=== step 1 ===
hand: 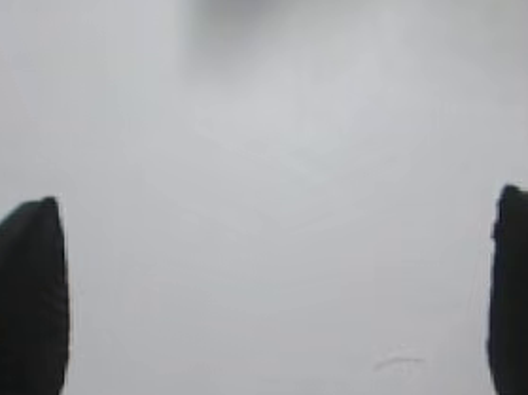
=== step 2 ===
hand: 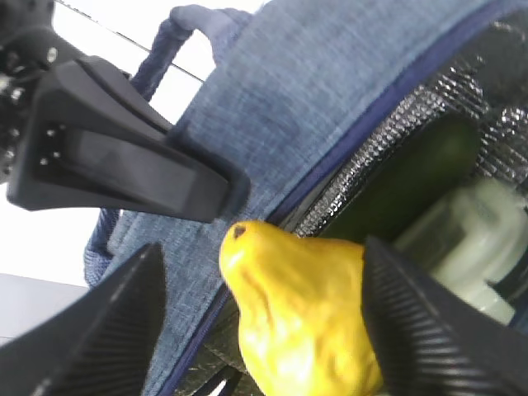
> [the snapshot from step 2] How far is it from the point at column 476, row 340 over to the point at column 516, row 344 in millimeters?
roughly 6 mm
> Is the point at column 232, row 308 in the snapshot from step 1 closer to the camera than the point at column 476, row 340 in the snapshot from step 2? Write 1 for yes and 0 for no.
0
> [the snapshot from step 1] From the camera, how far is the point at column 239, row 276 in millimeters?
roughly 194 mm
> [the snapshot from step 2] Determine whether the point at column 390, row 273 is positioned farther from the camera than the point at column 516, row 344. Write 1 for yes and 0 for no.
1
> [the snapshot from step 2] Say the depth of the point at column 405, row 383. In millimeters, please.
roughly 90 mm
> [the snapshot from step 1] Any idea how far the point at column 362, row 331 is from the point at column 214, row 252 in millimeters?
roughly 34 mm
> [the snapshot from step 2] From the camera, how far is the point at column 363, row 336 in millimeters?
roughly 118 mm
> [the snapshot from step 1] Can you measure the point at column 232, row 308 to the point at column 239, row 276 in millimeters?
roughly 9 mm
